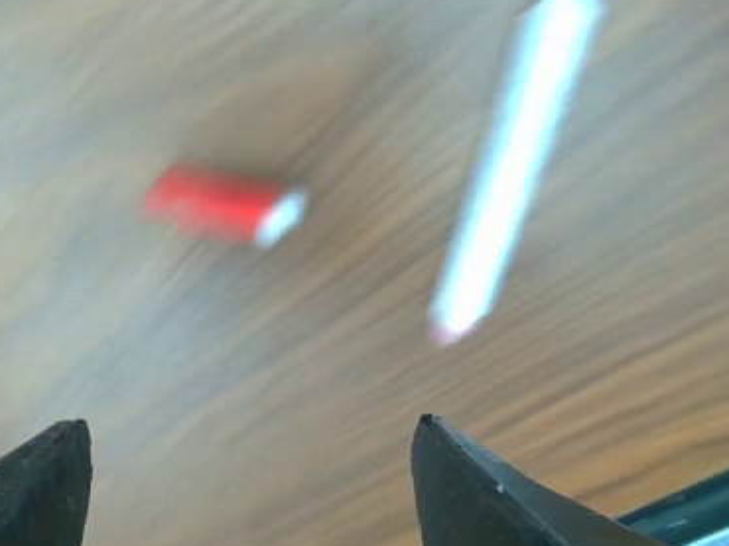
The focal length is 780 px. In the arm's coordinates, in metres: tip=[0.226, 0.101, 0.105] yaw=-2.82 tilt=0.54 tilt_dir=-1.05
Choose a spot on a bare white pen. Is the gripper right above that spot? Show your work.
Bare white pen: pixel (552, 38)
Spot straight below the gripper: (287, 298)
Error right in the image: about 0.069 m
Error up in the image: about 0.075 m
Image right, in the arm's axes = (cos(yaw), sin(yaw)) = (cos(-2.82), sin(-2.82)) = (-0.949, -0.316)
Image up, in the arm's axes = (-sin(yaw), cos(yaw)) = (0.316, -0.949)
Move = error right * image right + error up * image up = 0.069 * (-0.949, -0.316) + 0.075 * (0.316, -0.949) = (-0.042, -0.093) m
Target = tip + move = (0.226, 0.101) + (-0.042, -0.093) = (0.184, 0.008) m
Distance to move = sqrt((-0.042)^2 + (-0.093)^2) = 0.102 m
Lined up (within 0.02 m)? 0.102 >= 0.02, so no
